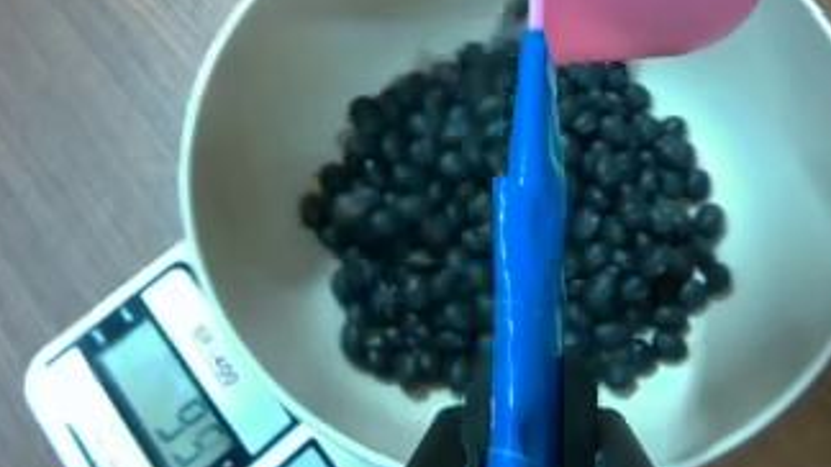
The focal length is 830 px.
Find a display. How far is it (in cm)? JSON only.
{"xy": [180, 427], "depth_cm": 24.7}
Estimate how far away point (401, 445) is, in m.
0.19
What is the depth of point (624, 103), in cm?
26.7
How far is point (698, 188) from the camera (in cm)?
25.7
